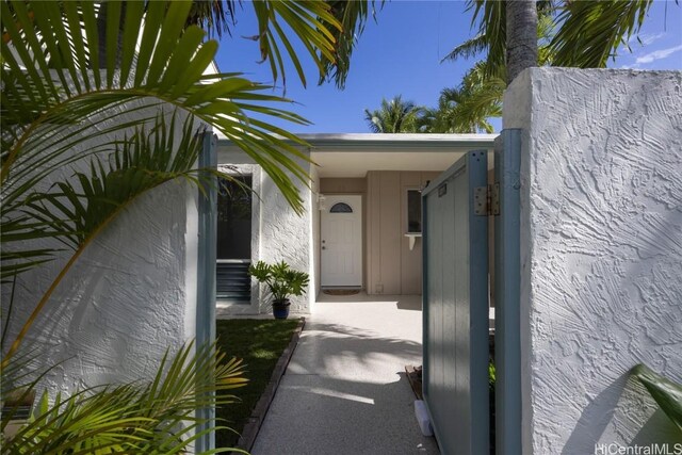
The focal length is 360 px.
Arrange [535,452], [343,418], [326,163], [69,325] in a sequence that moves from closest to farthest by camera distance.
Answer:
[535,452], [69,325], [343,418], [326,163]

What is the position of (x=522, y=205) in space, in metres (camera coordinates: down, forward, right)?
(-0.08, 1.32, 0.67)

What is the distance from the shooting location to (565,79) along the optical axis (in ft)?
4.24

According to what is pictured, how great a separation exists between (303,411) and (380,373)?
3.47 ft

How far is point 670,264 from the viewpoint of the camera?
1.30 m

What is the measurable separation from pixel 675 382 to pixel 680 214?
0.60m

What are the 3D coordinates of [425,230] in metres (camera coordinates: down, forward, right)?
(0.03, 2.81, 0.66)

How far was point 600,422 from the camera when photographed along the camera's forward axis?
1.29 metres

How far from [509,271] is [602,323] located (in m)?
0.37

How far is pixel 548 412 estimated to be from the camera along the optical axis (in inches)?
50.6

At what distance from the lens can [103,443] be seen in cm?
112

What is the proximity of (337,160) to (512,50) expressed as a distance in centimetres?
427

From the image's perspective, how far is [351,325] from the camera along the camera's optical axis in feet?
18.0

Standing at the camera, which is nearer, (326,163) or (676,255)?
(676,255)

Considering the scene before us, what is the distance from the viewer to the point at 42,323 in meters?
1.53

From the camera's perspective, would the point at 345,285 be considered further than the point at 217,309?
Yes

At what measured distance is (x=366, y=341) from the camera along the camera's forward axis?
466 cm

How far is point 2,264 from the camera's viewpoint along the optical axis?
1.43m

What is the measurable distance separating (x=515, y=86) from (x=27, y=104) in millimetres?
1642

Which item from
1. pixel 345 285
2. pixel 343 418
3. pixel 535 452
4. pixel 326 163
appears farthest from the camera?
pixel 345 285

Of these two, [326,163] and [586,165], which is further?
[326,163]

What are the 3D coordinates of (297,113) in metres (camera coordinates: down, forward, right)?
(-0.39, 1.21, -0.15)

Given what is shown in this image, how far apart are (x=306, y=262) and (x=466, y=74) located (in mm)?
8337
